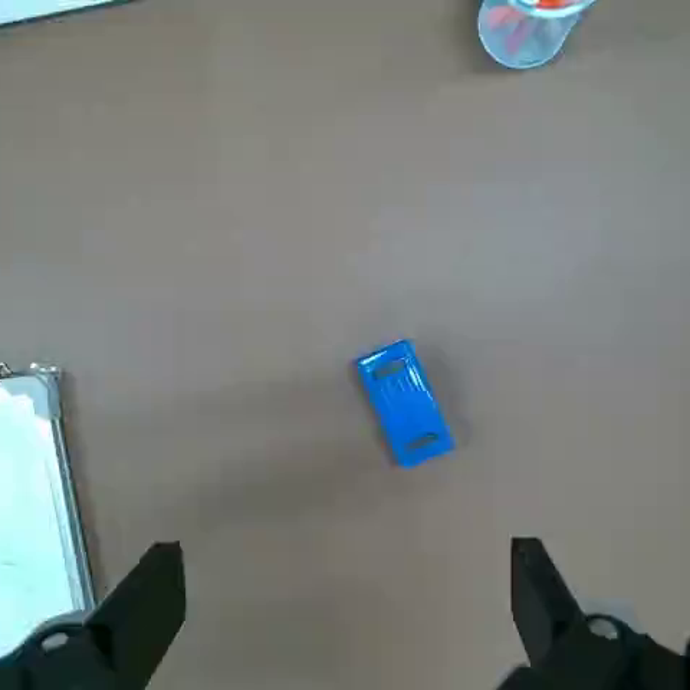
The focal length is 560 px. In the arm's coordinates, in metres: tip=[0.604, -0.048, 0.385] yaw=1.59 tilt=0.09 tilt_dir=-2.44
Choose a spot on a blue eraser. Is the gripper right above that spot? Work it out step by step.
Blue eraser: pixel (396, 381)
Going straight down, the gripper lands at: (395, 391)
Gap right in the image: about 0.000 m
Gap up in the image: about 0.009 m
Image right, in the arm's axes = (cos(yaw), sin(yaw)) = (cos(1.59), sin(1.59)) = (-0.019, 1.000)
Image up, in the arm's axes = (-sin(yaw), cos(yaw)) = (-1.000, -0.019)
Move = gap right * image right + gap up * image up = 0.000 * (-0.019, 1.000) + 0.009 * (-1.000, -0.019) = (-0.009, 0.000) m
Goal = tip + move = (0.604, -0.048) + (-0.009, 0.000) = (0.595, -0.048) m
Length of the move = sqrt((-0.009)^2 + 0.000^2) = 0.009 m
Lined up (within 0.02 m)? 0.009 < 0.02, so yes
